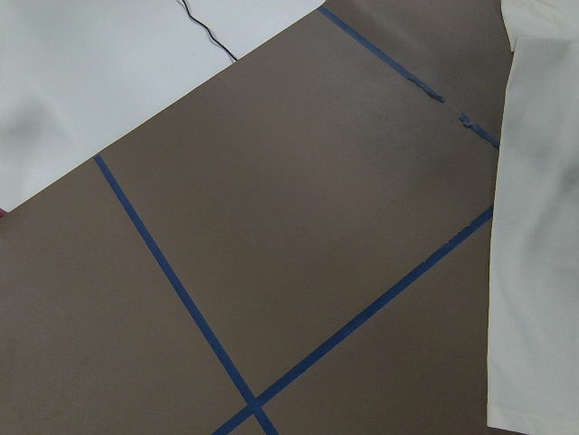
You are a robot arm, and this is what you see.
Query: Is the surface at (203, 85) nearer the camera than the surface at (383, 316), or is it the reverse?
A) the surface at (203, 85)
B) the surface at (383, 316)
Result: B
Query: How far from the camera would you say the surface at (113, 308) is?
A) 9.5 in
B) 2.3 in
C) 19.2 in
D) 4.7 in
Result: C
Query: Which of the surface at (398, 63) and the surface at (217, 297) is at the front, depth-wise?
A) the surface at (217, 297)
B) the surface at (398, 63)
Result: A
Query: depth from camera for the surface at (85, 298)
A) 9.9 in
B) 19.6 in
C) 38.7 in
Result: B
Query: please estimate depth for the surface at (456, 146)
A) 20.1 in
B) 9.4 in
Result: A
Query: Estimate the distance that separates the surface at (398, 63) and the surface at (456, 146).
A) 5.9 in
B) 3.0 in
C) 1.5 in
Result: A
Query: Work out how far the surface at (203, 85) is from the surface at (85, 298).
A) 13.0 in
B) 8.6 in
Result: A
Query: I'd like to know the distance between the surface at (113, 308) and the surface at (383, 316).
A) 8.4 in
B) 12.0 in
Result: B
